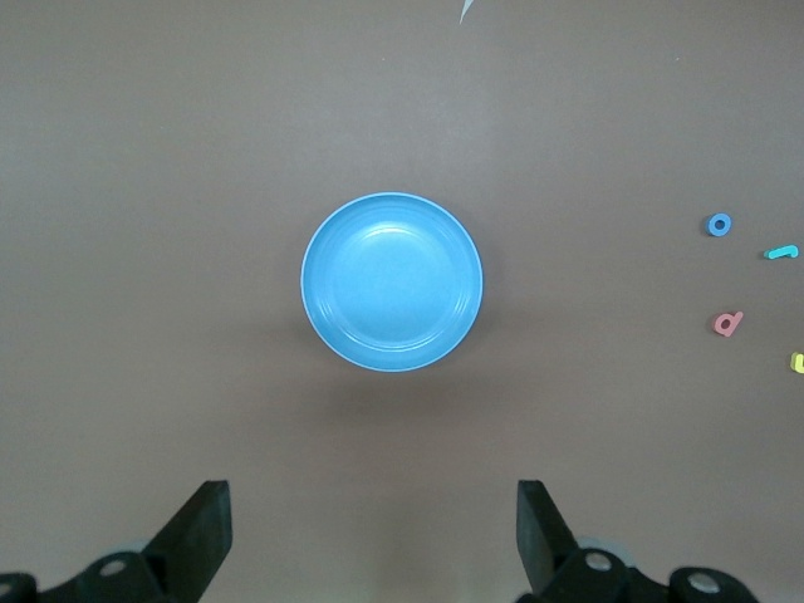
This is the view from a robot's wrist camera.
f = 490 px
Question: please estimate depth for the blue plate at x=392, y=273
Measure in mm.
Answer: 543 millimeters

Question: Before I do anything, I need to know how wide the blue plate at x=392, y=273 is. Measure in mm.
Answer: 196 millimeters

